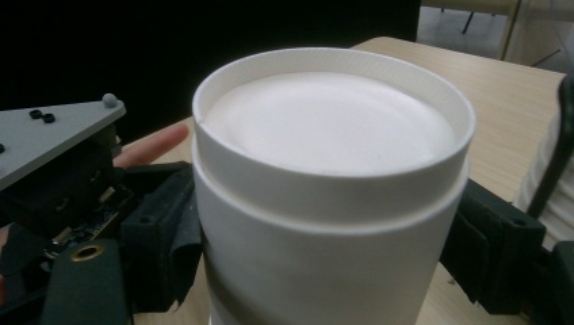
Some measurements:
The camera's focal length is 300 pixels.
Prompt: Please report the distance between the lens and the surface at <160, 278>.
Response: 6.6 centimetres.

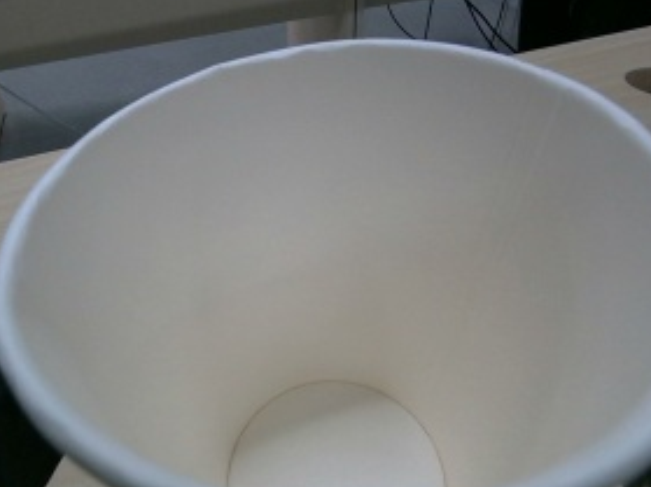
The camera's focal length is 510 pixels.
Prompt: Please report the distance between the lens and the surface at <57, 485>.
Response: 14.5 centimetres.

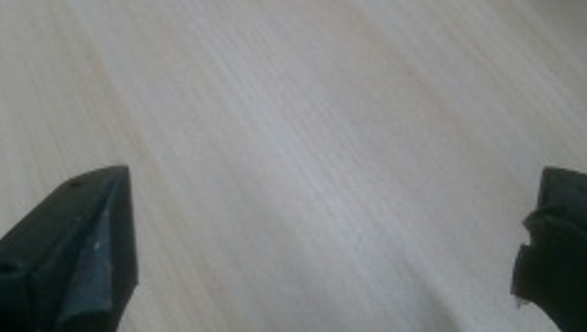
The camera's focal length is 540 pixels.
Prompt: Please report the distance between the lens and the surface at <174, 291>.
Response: 13.4 centimetres.

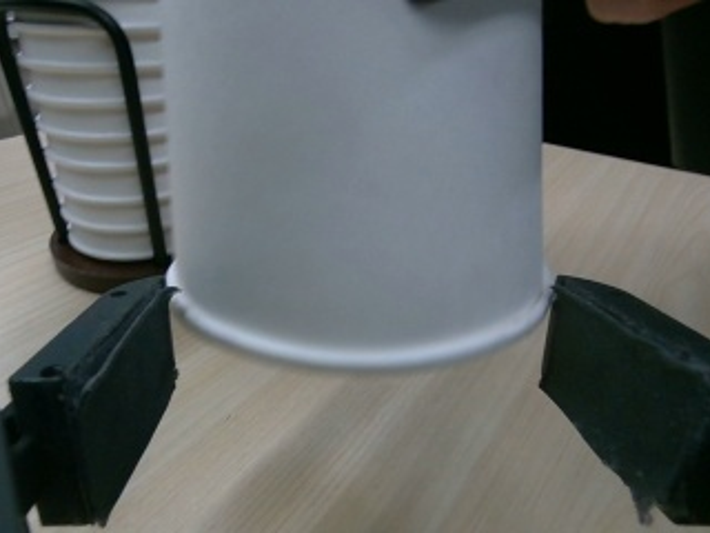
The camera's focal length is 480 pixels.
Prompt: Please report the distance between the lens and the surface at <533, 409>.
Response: 19.0 centimetres.

